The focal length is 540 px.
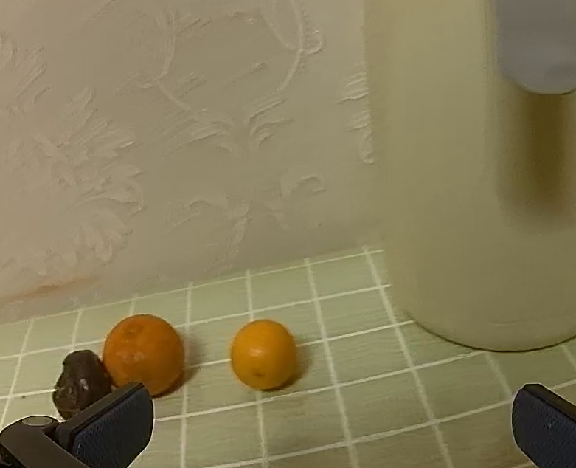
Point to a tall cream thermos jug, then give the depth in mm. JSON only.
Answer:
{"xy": [505, 100], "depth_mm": 186}

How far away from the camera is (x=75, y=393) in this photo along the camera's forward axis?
0.251 m

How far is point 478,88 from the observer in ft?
0.618

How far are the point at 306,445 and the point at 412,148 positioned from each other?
0.136 m

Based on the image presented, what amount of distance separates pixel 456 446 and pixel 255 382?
0.321ft

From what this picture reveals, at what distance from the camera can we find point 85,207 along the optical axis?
346 mm

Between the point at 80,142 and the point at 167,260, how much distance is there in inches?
3.91

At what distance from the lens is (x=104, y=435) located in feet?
0.334

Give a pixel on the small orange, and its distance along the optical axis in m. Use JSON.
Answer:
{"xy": [263, 355], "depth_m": 0.253}

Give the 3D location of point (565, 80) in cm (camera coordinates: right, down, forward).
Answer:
(7.5, -4.3, 13.5)

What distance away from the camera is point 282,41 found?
1.010 ft

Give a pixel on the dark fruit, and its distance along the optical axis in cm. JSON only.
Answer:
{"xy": [81, 384], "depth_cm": 25.1}

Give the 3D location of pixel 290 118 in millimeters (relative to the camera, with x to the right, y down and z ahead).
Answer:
(1, -70, 332)

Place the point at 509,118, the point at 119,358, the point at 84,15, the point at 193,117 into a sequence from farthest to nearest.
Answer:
the point at 193,117
the point at 84,15
the point at 119,358
the point at 509,118

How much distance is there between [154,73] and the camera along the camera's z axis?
30.9cm

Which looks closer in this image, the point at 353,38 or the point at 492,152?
the point at 492,152

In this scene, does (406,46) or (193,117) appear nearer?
(406,46)

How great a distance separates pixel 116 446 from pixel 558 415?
9.3 cm

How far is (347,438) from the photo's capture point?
232mm

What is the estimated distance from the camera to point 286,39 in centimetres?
30.8
